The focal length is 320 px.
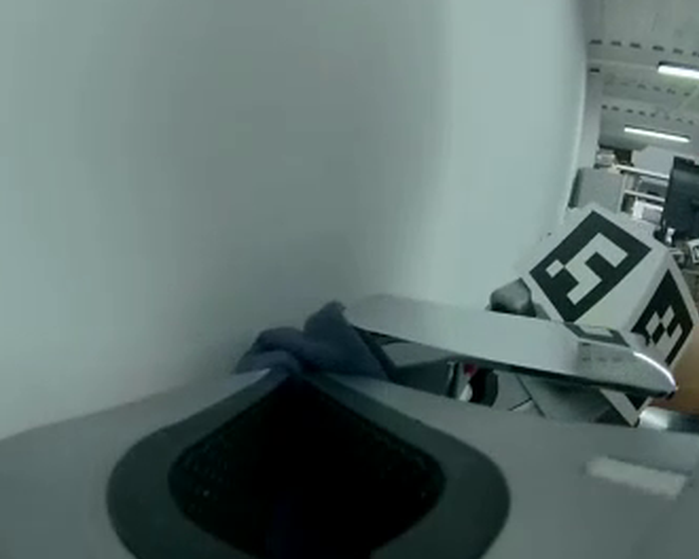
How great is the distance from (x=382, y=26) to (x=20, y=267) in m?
0.197

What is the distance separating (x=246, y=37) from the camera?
90 mm

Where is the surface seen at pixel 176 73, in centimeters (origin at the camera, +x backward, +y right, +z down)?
(-7.7, -5.3, -6.4)

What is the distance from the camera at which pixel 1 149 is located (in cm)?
4.7

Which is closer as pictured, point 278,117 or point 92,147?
point 92,147

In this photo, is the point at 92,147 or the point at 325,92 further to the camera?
the point at 325,92

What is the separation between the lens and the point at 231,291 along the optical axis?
13.1 centimetres

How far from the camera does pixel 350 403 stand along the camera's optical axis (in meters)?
0.093

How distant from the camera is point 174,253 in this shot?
4.04 inches

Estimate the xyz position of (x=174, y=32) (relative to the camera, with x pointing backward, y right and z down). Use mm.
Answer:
(-70, -52, -75)

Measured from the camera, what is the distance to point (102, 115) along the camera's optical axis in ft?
0.214

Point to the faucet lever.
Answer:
(517,344)

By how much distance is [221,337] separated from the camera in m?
0.136

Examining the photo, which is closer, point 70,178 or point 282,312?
point 70,178

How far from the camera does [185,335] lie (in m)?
0.120

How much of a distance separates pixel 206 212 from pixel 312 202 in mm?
57

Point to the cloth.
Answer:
(306, 348)

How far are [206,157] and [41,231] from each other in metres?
0.059

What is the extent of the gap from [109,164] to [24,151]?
2.5cm
